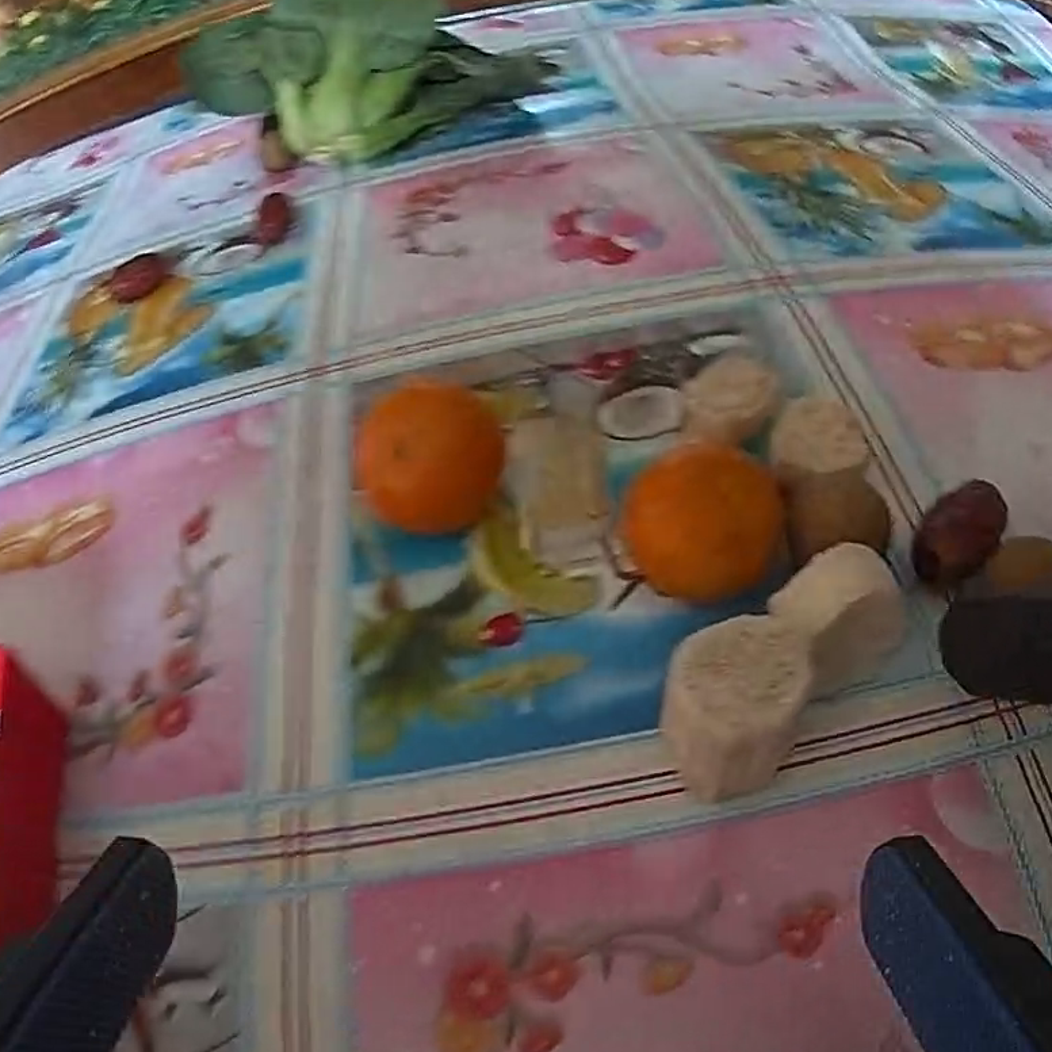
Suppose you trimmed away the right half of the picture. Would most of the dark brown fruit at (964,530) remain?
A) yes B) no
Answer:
B) no
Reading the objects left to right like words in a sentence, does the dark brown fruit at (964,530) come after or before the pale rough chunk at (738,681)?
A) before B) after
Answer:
B) after
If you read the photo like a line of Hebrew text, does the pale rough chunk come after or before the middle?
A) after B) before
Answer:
B) before
